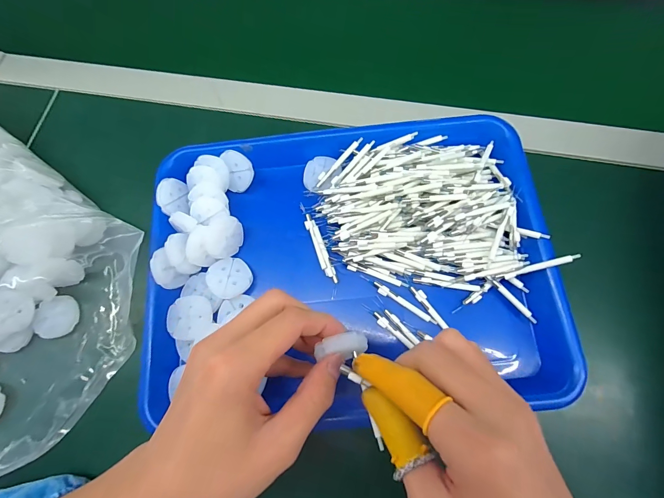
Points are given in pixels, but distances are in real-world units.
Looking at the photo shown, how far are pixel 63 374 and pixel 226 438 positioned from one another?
0.216 m

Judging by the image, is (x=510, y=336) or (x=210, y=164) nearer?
(x=510, y=336)

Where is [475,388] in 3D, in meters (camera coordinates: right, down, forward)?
(0.071, 0.069, 0.163)

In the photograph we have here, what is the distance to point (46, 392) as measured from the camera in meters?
0.280

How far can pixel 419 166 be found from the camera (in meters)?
0.287

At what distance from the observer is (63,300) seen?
0.294 m

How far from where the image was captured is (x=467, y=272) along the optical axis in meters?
0.270

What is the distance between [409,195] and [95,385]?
30.7cm

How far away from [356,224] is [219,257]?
121mm

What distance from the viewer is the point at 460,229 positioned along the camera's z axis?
27.4cm

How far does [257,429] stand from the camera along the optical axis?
176 millimetres

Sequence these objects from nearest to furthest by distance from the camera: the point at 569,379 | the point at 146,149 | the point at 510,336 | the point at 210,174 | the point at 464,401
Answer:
the point at 464,401
the point at 569,379
the point at 510,336
the point at 210,174
the point at 146,149

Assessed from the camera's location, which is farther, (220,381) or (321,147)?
(321,147)

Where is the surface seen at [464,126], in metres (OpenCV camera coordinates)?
(0.120, -0.111, 0.299)

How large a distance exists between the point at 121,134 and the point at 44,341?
252 millimetres

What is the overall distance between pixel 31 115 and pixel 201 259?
28.1 cm

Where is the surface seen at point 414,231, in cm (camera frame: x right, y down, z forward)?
(7.0, -1.5, 27.9)

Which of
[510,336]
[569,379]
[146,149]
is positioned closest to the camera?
[569,379]

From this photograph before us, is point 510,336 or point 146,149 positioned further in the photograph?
point 146,149

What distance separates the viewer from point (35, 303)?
0.957ft

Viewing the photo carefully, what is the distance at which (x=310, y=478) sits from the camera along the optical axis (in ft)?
0.963

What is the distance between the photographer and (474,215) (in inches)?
10.66

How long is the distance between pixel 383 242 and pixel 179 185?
7.46 inches
